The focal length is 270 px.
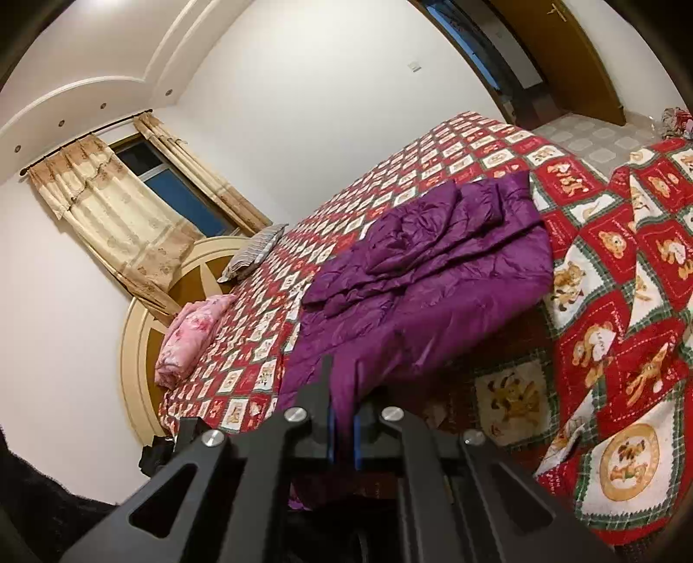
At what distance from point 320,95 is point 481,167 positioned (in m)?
1.90

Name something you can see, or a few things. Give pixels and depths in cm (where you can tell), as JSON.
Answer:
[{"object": "curtained window", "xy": [130, 208]}, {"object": "striped pillow", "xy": [256, 251], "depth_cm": 173.3}, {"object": "jacket", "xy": [433, 277]}, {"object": "blanket", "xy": [607, 329]}, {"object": "pink folded quilt", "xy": [191, 338], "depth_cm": 111.4}, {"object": "round headboard", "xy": [143, 347], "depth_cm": 124.8}]

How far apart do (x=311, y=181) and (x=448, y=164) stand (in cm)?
178.3

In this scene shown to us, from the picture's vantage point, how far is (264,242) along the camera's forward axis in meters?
1.78

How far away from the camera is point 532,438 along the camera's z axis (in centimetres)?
15.7

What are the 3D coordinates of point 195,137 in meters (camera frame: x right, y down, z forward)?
(-1.538, -1.679, 2.168)

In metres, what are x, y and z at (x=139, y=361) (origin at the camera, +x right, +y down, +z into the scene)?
(-1.167, 0.393, 1.190)

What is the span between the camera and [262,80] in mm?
1747

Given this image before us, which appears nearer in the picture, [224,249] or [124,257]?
[124,257]

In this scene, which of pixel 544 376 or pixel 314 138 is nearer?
pixel 544 376

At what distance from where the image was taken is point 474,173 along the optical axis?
0.54m

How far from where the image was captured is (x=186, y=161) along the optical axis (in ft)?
6.40

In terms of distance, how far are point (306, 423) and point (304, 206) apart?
8.306 ft

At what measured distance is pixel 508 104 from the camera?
1.70m

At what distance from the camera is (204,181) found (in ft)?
6.67

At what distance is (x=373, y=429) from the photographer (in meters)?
0.08

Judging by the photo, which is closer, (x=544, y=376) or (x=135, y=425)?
(x=544, y=376)

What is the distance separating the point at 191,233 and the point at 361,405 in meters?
2.19
